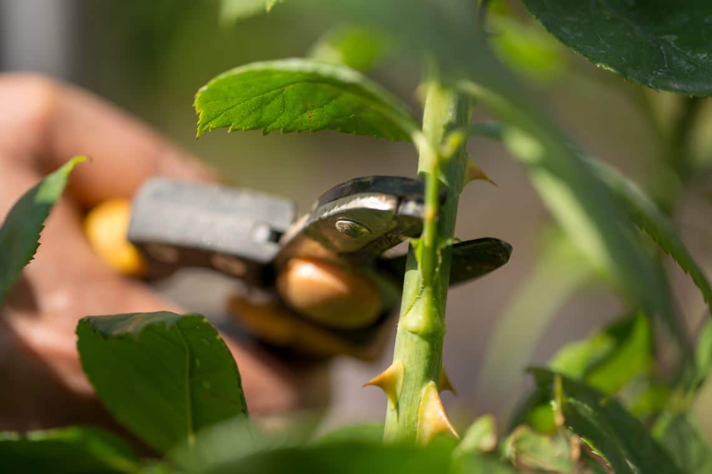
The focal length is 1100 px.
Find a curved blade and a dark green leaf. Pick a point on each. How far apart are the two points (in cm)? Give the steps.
Curved blade: at (462, 260), depth ≈ 28.2 cm
Dark green leaf: at (301, 100), depth ≈ 27.4 cm
Offset across the image ≈ 5.7 cm
Depth offset = 28.2 - 27.4 = 0.8 cm
Total distance = √(offset across the image² + depth offset²) = √(5.7² + 0.8²) = 5.8 cm
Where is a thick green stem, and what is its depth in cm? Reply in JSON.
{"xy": [429, 262], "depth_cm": 25.5}
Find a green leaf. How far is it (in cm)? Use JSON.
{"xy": [582, 205], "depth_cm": 21.9}
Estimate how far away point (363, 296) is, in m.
0.349
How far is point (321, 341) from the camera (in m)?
0.416
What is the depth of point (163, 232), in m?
0.388
